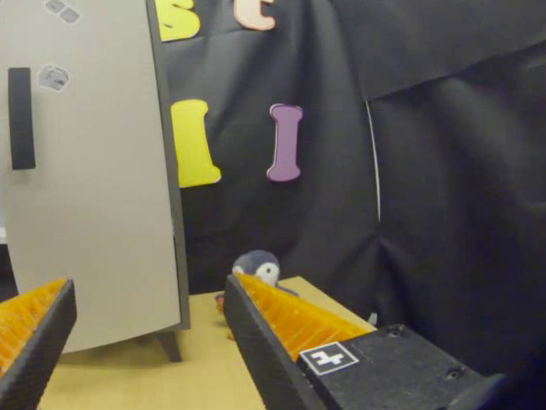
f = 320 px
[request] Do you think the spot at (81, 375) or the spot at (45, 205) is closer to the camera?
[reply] spot at (45, 205)
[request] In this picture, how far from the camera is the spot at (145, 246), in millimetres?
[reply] 461
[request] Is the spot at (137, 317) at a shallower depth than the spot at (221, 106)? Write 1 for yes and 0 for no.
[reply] 1
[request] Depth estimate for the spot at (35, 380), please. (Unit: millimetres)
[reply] 69
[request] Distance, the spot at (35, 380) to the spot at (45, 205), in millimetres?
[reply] 395
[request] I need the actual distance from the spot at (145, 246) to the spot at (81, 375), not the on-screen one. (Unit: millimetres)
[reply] 423
